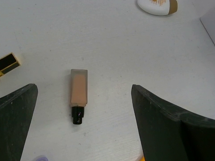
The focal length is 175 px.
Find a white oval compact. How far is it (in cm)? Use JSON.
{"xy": [157, 4], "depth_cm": 41.8}
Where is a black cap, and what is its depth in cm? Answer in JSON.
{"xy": [78, 114], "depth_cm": 31.2}
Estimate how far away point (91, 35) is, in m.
0.391
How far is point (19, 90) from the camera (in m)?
0.124
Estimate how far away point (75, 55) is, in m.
0.370
